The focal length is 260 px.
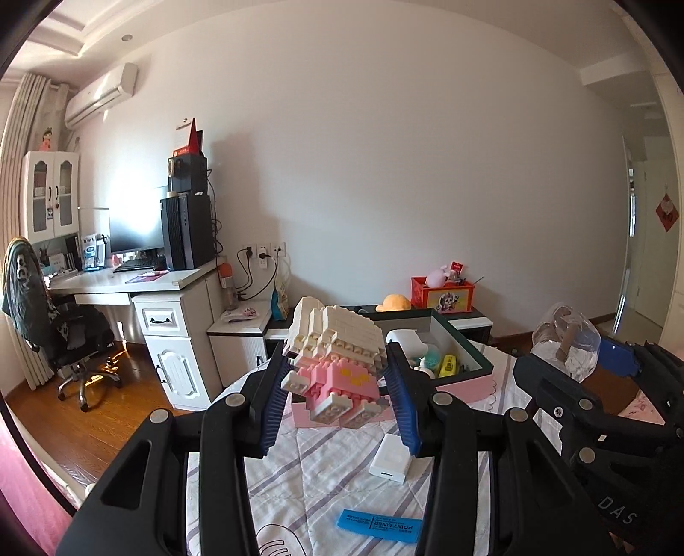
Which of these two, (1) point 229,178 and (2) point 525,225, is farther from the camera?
(2) point 525,225

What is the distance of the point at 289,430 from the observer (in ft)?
0.966

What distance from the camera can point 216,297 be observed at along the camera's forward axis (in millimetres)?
1302

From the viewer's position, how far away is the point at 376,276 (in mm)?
1514

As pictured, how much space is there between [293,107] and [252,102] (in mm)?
262

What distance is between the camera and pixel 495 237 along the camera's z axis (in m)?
1.476

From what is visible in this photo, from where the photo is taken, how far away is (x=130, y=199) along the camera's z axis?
1.200 meters

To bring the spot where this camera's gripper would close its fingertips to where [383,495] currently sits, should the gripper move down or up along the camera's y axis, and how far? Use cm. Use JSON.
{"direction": "down", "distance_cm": 17.9}

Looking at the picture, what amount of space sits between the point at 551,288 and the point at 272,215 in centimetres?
213.2

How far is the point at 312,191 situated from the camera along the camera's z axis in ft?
4.544

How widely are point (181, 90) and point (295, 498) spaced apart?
79.83 inches

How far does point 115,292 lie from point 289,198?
105.2 cm

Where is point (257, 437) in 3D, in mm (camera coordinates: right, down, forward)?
(-22, 45, 63)

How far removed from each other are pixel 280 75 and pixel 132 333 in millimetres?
2163

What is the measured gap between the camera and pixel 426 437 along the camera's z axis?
0.205 ft

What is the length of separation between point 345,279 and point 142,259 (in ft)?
4.236

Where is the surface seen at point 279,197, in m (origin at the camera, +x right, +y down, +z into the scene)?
(-0.312, -0.464, 1.387)

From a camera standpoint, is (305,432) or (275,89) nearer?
(305,432)

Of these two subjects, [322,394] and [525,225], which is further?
[525,225]

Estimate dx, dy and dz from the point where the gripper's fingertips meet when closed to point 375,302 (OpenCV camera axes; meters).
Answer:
(0.234, 0.092, 1.422)

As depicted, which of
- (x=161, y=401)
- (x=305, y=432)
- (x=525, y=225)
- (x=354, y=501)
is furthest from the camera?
(x=525, y=225)

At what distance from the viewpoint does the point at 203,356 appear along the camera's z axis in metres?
1.114

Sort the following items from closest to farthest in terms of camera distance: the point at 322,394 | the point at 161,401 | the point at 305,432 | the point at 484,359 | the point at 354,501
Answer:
the point at 322,394
the point at 354,501
the point at 305,432
the point at 484,359
the point at 161,401

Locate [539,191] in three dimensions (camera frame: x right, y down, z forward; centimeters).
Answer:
(147.2, -64.9, 139.9)

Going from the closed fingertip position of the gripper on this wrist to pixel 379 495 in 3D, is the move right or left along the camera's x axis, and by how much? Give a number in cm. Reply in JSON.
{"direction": "right", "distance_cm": 4.4}

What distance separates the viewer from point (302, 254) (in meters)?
1.470

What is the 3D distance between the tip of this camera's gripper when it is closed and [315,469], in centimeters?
20.0
